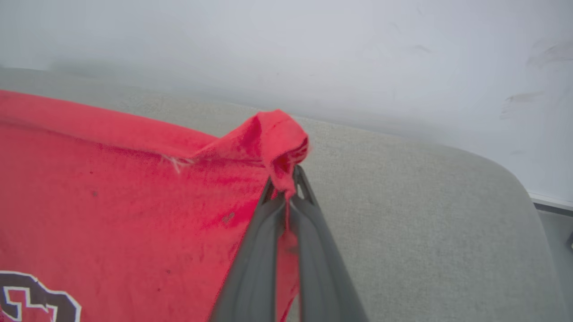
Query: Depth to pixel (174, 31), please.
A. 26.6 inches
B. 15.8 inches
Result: B
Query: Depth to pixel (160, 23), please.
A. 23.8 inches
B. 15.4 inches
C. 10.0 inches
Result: B
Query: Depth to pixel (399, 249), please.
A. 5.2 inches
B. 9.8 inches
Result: B
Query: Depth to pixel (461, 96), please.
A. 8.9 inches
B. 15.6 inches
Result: B
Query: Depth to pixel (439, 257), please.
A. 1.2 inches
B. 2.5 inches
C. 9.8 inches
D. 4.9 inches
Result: C
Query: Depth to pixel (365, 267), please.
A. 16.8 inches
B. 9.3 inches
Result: B
